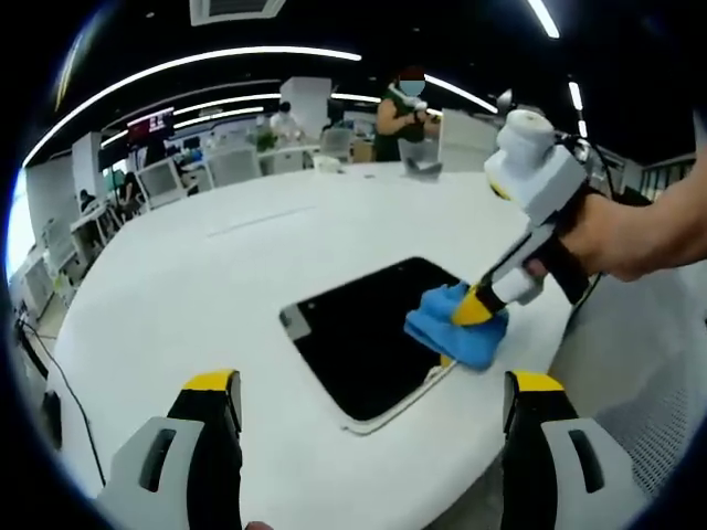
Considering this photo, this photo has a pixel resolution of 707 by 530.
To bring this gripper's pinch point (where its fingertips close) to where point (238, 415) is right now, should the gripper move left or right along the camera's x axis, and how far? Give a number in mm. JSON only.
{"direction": "left", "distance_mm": 56}

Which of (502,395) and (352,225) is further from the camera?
(352,225)

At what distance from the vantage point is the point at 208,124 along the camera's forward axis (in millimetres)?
3673

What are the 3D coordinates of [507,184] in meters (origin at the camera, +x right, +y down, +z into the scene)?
(0.101, -0.062, 0.139)

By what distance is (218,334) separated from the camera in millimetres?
216

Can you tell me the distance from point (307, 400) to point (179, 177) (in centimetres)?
212.1

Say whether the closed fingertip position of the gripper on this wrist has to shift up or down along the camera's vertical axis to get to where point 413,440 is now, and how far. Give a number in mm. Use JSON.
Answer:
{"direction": "down", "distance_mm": 76}

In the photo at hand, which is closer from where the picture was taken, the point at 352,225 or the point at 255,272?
the point at 255,272

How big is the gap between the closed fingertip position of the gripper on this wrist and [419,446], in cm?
9.0

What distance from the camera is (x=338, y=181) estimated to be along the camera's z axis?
0.85 metres

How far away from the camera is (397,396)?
0.557 ft

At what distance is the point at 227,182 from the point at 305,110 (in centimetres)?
428.2

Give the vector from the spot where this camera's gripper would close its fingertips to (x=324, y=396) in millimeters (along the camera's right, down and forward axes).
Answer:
(-33, 53, 47)

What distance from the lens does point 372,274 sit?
0.32 meters

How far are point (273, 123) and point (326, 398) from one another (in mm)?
4419

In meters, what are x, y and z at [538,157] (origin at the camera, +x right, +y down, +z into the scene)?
(0.115, -0.076, 0.113)

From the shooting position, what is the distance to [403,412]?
16.1 cm

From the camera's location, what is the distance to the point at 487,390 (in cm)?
17.2

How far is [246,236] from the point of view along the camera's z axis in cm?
42.3

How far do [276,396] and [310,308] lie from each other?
0.11 meters

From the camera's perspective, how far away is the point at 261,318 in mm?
243

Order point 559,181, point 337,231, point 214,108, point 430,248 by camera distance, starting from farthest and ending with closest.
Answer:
point 214,108, point 337,231, point 430,248, point 559,181

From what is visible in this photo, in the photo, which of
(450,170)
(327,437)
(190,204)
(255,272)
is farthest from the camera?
(450,170)

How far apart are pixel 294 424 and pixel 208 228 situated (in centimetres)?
52.0

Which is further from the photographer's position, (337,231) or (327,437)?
(337,231)

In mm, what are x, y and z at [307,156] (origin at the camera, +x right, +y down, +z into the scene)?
(-771, -1488, 2726)

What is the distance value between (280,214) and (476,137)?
4.461 feet
